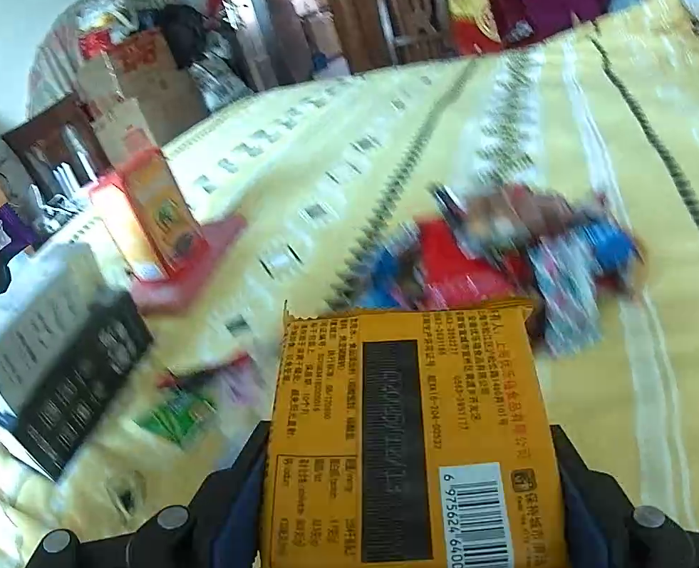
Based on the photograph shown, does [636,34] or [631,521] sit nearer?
[631,521]

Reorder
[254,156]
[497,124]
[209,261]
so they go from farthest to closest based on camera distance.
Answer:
[254,156]
[497,124]
[209,261]

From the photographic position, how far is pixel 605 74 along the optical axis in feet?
2.269

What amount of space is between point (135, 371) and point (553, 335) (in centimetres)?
38.0

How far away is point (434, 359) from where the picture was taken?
11.2 centimetres

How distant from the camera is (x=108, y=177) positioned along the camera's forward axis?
430 mm

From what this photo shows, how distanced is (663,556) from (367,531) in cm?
5.9

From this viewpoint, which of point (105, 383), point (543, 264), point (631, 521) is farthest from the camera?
point (105, 383)

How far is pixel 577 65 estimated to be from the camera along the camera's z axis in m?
0.789

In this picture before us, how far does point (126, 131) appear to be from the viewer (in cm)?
167.8

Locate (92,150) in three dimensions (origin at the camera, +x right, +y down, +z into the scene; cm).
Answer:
(-122.6, -64.1, 174.4)

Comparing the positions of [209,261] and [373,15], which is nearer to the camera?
[209,261]

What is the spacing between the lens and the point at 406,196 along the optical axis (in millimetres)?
502

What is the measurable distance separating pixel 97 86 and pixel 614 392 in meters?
2.160

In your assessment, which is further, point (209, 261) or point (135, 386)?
point (209, 261)

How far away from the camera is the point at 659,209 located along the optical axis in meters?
0.333

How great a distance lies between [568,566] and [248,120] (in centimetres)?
122.3

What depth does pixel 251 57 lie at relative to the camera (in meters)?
2.169

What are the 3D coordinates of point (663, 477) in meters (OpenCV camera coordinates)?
(0.159, 0.099, 0.165)

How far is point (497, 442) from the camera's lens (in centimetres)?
9.2

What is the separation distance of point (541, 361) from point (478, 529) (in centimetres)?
20.7

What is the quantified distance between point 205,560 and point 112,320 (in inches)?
14.98

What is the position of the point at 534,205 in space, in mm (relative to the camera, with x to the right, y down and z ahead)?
(137, -61, 304)
